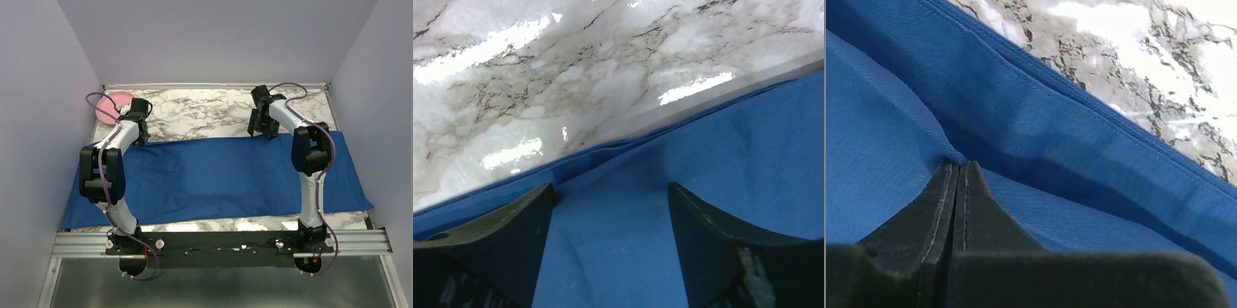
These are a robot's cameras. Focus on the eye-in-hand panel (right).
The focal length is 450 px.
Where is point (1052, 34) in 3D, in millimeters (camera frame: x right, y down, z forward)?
(9, -49, 182)

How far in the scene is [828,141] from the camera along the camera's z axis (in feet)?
0.591

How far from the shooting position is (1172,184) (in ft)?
0.676

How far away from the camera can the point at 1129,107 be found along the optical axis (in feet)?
0.642

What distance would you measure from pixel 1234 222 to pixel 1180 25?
93mm

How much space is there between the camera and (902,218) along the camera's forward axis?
3.66 inches

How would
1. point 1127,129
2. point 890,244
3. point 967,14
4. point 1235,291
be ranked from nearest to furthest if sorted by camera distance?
point 890,244 → point 967,14 → point 1127,129 → point 1235,291

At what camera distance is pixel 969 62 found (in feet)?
0.594

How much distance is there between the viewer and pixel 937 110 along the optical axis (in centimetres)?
19.0

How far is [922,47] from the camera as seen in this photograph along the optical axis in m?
0.178

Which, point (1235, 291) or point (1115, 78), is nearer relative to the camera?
point (1115, 78)

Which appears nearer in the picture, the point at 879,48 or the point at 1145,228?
the point at 879,48

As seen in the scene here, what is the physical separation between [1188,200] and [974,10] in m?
0.125

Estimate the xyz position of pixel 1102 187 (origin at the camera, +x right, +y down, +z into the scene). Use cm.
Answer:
(3.1, 1.5, 20.6)

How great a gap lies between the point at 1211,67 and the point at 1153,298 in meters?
0.178

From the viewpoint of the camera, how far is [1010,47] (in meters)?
0.180

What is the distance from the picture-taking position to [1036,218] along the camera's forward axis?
0.614ft

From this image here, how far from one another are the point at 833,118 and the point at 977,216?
0.110 m

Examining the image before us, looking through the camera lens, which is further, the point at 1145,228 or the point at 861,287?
the point at 1145,228

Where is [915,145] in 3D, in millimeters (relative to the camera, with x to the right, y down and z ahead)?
(-46, -3, 175)

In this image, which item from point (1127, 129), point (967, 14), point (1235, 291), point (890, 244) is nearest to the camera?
point (890, 244)

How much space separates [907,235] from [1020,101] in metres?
0.110

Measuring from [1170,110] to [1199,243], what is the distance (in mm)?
66
